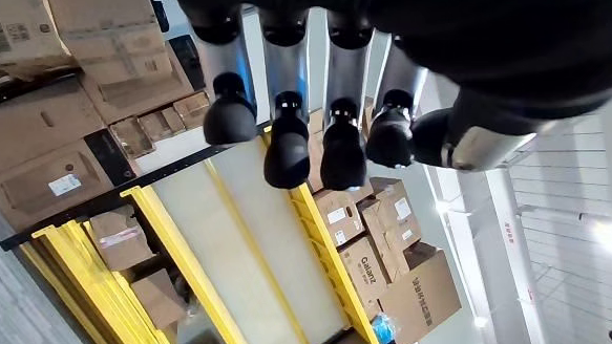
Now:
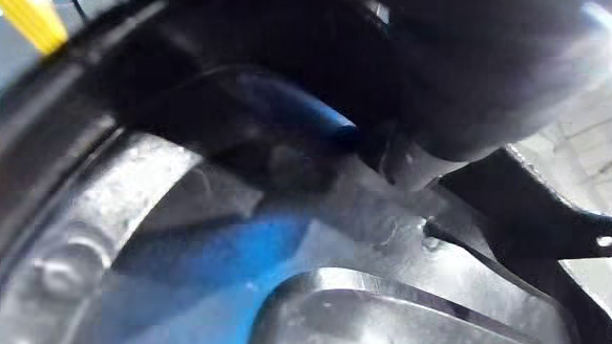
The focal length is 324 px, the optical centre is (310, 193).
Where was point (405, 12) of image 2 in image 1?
on the gripper
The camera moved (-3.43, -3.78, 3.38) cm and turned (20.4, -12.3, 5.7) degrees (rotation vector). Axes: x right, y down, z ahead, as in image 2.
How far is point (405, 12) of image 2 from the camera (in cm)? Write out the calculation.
In image 1: it moves with the camera, so can't triangulate
Depth ≈ 7.7 cm
